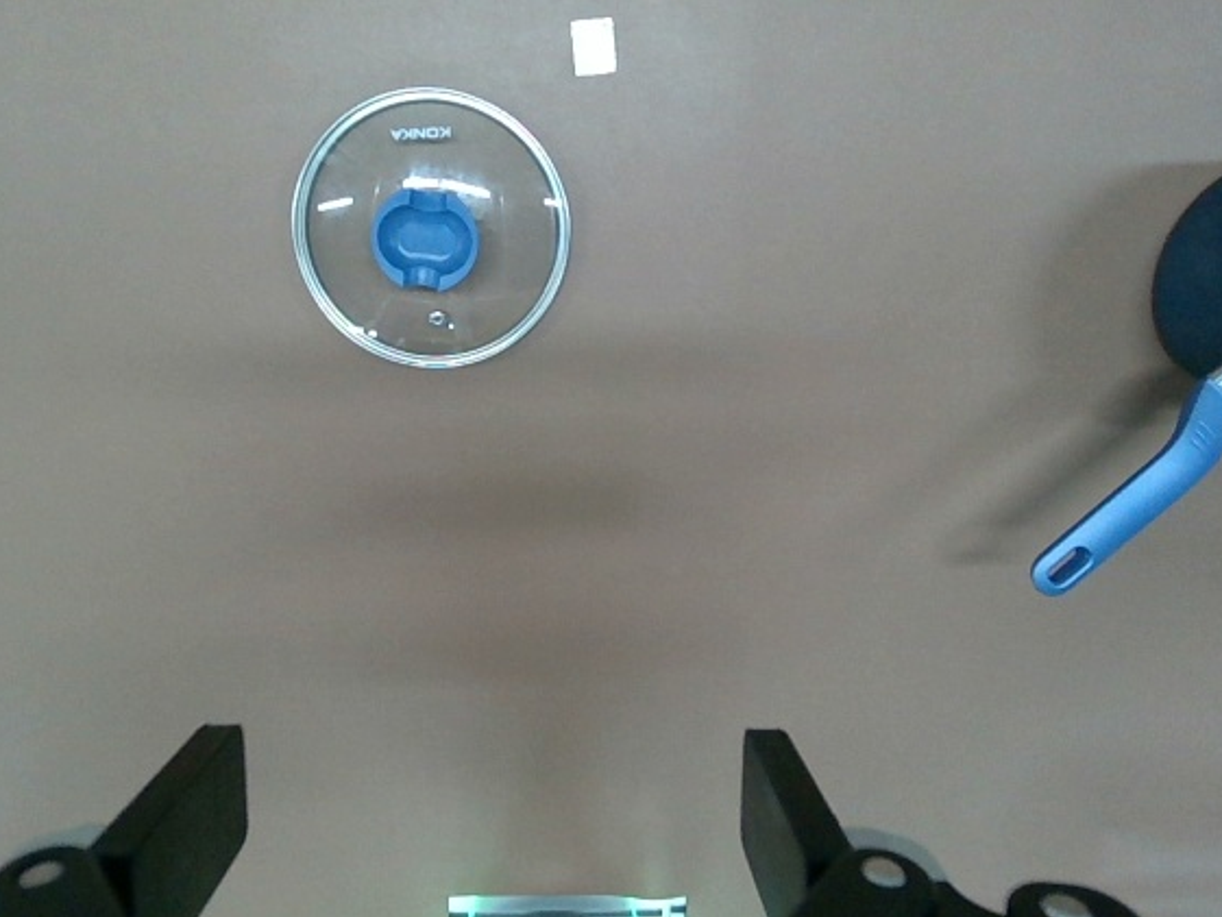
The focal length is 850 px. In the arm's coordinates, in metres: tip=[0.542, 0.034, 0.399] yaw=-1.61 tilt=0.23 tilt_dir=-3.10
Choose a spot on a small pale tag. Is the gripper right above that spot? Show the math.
Small pale tag: at (591, 49)
Spot straight below the gripper: (522, 328)
Gap right in the image ≈ 0.045 m
Gap up in the image ≈ 0.167 m
Image right, in the arm's axes = (cos(yaw), sin(yaw)) = (cos(-1.61), sin(-1.61)) = (-0.039, -0.999)
Image up, in the arm's axes = (-sin(yaw), cos(yaw)) = (0.999, -0.039)
Move = gap right × image right + gap up × image up = 0.045 × (-0.039, -0.999) + 0.167 × (0.999, -0.039) = (0.165, -0.051) m
New position = tip + move = (0.542, 0.034) + (0.165, -0.051) = (0.707, -0.017) m
Length of the move = √(0.165² + (-0.051)²) = 0.173 m
Lined up (within 0.02 m)? 0.173 ≥ 0.02, so no
